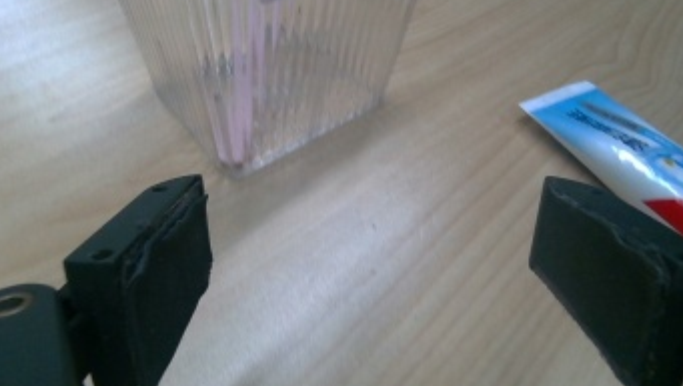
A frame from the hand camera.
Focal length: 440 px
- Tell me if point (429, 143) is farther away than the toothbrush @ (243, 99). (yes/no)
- Yes
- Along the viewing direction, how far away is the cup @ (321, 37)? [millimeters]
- 167 mm
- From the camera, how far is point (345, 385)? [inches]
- 6.1 in
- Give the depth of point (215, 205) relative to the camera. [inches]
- 7.6 in
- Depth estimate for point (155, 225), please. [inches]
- 3.1 in
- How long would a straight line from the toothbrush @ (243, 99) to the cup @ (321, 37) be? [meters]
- 0.038 m
